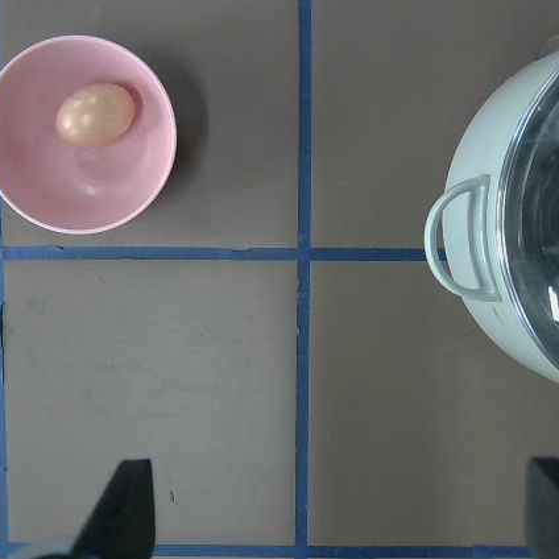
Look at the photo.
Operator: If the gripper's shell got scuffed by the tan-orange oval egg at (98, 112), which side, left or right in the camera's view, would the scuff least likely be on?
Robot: right
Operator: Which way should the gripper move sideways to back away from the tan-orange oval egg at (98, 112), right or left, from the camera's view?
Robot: right
